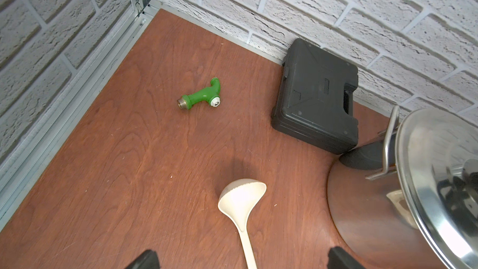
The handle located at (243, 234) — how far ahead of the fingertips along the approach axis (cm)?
Looks like 16.0 cm.

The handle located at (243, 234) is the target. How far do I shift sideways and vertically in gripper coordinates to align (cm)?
It's 0.1 cm to the left and 17.7 cm down.

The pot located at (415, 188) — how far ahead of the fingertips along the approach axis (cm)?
Looks like 12.4 cm.

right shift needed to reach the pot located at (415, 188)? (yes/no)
yes

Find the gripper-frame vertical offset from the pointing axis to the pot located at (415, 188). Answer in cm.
The gripper's vertical error to the pot located at (415, 188), expressed in its own frame, is 5.4 cm down.

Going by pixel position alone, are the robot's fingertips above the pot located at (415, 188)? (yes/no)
No.

